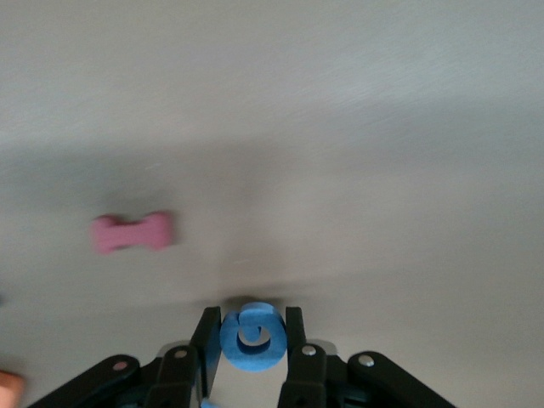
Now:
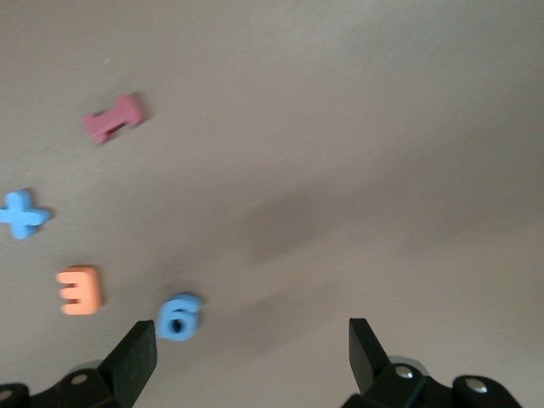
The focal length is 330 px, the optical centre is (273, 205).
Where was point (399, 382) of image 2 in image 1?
on the gripper
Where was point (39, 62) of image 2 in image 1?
[69, 135]
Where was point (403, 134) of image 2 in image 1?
[430, 354]
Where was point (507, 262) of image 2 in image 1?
out of view
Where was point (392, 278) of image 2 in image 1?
out of view
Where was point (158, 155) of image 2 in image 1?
[164, 286]
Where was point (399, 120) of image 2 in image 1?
[432, 339]
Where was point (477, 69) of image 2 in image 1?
[523, 319]
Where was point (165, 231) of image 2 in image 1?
hidden
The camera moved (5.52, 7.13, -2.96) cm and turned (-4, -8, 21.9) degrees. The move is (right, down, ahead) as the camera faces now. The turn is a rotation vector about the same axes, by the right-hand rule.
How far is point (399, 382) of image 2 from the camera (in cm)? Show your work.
Same point in image 1: it moves with the camera, so can't triangulate
Estimated depth: about 9.8 cm
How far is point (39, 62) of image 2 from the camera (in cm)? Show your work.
Same point in image 1: (69, 135)
Lens distortion: small
With the camera's turn undone = (69, 135) rotated by (4, 8, -21.9) degrees = (111, 185)
Disparity in y = 185 - 62 = 123 px
Pixels from centre = 185 - 205 = -20 px
Depth = (focal length * move down - pixels from centre * move ahead) / disparity = (330 * 7.13 - (-20) * (-2.96)) / 123 = (2352.9 - 59.2) / 123 = 2293.7 / 123 = 18.6 cm
